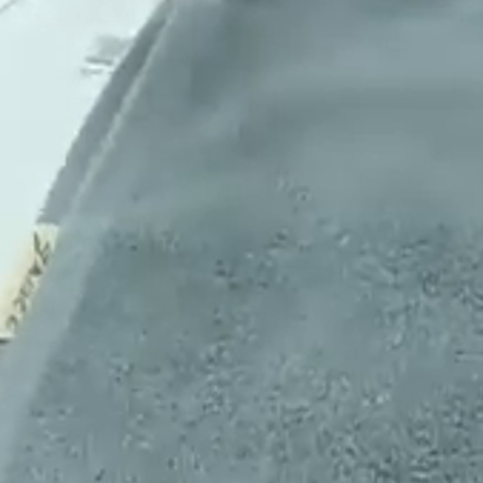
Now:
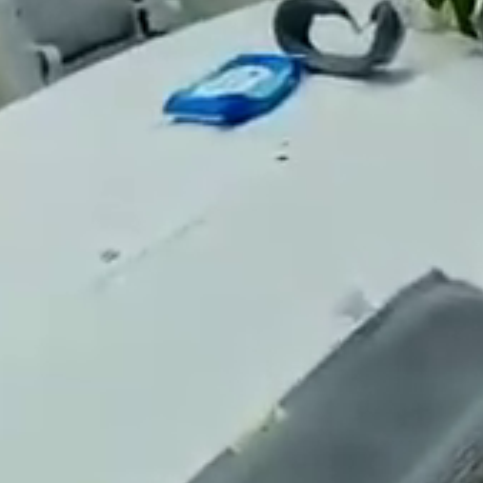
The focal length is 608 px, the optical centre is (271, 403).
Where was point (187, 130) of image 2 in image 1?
out of view
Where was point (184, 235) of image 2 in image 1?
out of view
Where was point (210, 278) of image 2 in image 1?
out of view
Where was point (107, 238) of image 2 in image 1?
out of view
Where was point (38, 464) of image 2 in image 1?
out of view
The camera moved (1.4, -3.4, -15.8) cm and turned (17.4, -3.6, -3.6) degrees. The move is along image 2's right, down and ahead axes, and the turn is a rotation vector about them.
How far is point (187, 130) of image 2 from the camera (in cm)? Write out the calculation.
In image 1: out of view, so can't triangulate
Depth ≈ 65.2 cm
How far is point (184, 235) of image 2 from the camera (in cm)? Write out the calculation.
In image 1: out of view, so can't triangulate
Depth ≈ 50.0 cm
